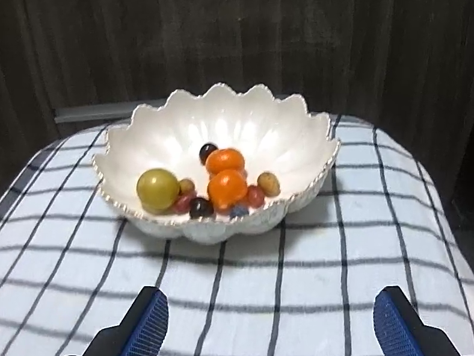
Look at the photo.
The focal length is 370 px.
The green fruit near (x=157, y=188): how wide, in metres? ~0.047m
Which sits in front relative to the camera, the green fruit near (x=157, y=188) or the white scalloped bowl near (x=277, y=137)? the green fruit
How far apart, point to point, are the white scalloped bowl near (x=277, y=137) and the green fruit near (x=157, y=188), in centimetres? ~18.8cm
